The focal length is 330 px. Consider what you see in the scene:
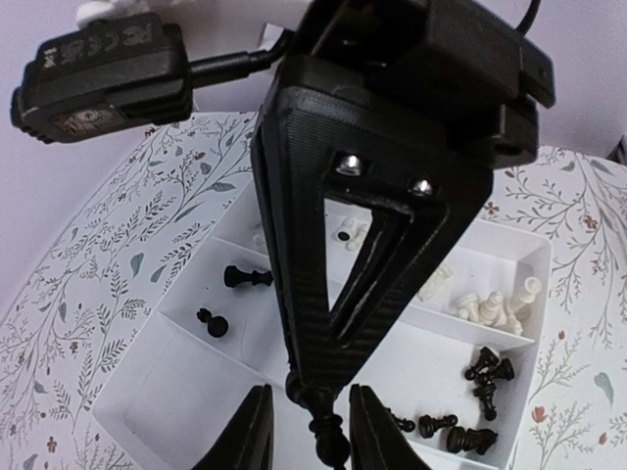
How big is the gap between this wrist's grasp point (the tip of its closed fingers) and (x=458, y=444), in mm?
127

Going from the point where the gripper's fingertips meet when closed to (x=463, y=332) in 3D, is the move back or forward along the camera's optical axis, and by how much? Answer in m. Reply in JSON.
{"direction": "forward", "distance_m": 0.102}

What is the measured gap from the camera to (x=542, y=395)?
0.168 m

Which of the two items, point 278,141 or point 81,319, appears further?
point 81,319

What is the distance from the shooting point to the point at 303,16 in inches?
3.05

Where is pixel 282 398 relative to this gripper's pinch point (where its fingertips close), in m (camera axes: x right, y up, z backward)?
(-0.020, -0.064, -0.117)

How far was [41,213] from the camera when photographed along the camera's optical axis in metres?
0.393

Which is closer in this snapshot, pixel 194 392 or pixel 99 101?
pixel 99 101

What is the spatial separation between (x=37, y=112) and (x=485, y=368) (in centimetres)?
25.5

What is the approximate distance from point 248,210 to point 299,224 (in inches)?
9.16

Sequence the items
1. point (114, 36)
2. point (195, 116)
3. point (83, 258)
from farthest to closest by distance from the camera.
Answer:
1. point (195, 116)
2. point (83, 258)
3. point (114, 36)

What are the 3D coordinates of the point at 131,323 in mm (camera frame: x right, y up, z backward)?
(-171, -89, -280)

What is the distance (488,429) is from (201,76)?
23.1cm

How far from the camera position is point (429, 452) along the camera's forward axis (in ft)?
0.543

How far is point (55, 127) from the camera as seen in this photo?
75mm

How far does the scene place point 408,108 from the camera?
0.078m

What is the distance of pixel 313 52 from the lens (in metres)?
0.076

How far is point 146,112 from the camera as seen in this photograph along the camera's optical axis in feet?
0.276

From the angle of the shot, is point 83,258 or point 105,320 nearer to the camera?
point 105,320

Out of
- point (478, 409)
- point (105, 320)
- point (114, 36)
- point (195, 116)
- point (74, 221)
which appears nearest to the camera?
point (114, 36)

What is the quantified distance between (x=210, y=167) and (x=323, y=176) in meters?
0.357

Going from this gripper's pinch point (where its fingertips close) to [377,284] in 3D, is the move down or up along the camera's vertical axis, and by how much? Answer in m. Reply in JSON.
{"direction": "up", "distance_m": 0.036}

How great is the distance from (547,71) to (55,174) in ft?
1.859

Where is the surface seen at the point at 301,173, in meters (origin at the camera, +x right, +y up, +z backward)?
(-0.002, 0.013, -0.075)

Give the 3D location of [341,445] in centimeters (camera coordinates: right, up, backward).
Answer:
(0.9, -6.5, -8.6)

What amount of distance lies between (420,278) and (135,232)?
1.185 ft

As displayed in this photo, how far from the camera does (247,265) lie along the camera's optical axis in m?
0.276
